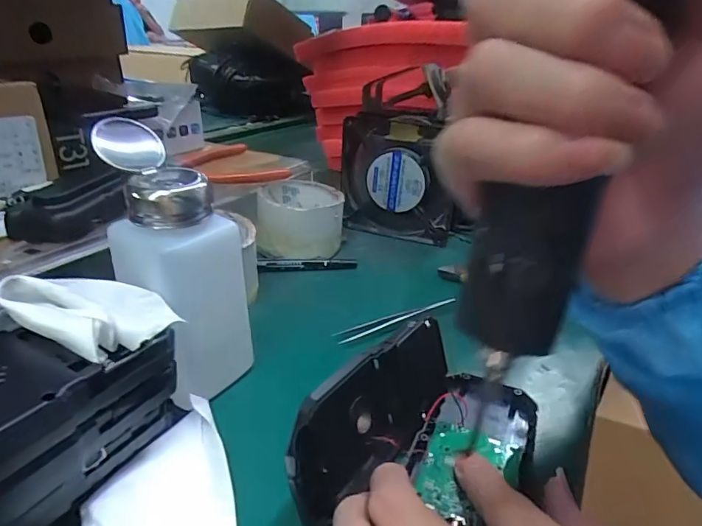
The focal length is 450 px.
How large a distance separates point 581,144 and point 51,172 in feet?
1.30

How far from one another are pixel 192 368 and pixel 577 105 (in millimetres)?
216

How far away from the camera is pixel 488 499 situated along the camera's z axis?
18.2 cm

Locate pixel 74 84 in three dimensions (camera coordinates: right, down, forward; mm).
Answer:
(-290, -188, 476)

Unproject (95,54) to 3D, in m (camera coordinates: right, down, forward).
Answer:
(-0.267, -0.218, 0.473)

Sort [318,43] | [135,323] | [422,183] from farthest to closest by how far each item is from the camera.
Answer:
[318,43] → [422,183] → [135,323]

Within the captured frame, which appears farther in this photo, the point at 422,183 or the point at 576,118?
the point at 422,183

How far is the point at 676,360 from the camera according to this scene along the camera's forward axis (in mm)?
184

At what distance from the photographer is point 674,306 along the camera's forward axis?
0.18 metres

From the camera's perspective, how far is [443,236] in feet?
1.51

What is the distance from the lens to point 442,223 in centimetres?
45.7

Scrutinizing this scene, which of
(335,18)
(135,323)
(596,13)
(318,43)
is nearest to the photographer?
(596,13)

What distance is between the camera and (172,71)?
42.32 inches

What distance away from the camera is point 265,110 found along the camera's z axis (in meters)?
1.08

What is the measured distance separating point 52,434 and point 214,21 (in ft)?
3.19

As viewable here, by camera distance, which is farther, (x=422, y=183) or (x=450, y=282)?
(x=422, y=183)

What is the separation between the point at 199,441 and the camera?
0.23 metres

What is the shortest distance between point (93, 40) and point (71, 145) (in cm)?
13.2

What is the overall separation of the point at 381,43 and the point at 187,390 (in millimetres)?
529

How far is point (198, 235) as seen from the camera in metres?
0.22

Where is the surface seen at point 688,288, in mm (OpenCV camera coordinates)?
(130, 10, 174)

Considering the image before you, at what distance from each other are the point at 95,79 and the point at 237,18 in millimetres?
476

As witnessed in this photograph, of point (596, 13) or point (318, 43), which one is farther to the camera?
point (318, 43)
